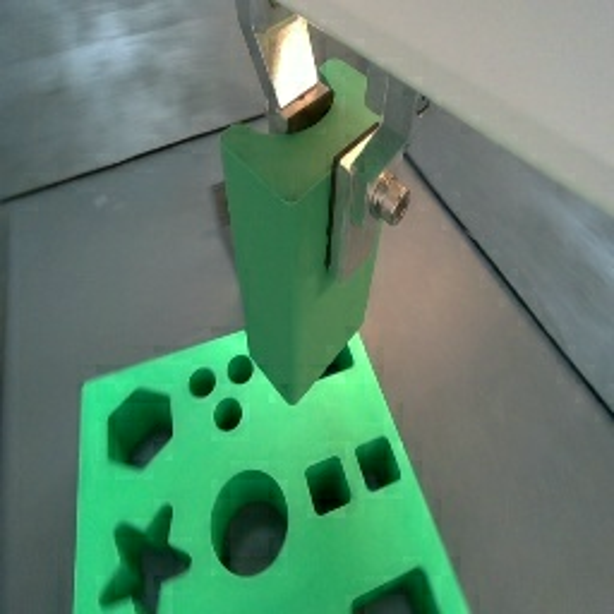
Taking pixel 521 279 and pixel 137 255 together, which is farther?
pixel 137 255

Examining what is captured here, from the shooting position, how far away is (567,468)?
32.2 centimetres

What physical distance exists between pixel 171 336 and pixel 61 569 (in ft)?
0.56

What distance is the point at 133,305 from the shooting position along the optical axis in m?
0.41

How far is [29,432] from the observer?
333mm

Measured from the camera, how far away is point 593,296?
0.36 meters

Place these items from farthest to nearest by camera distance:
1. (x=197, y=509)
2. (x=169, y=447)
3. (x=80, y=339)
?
(x=80, y=339) → (x=169, y=447) → (x=197, y=509)

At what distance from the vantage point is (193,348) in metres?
0.32

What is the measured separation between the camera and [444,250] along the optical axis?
448mm

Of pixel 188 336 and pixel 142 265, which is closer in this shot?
pixel 188 336

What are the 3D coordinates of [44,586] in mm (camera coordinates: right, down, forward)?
(-188, 153, 275)

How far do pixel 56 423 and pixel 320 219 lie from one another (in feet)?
1.06

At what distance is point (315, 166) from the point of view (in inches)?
4.82

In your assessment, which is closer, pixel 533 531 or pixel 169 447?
pixel 169 447

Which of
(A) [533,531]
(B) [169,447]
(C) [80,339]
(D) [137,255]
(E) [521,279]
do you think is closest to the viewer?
(B) [169,447]

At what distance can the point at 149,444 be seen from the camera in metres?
0.33

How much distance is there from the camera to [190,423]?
0.29 meters

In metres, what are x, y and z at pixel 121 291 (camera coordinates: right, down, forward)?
(-0.198, -0.015, 0.415)

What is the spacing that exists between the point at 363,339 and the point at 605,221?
0.811 feet

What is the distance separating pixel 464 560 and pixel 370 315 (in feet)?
0.62

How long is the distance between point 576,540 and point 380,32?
0.35 metres

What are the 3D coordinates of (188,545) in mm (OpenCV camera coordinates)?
(-73, 116, 244)

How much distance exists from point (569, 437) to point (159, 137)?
22.20 inches
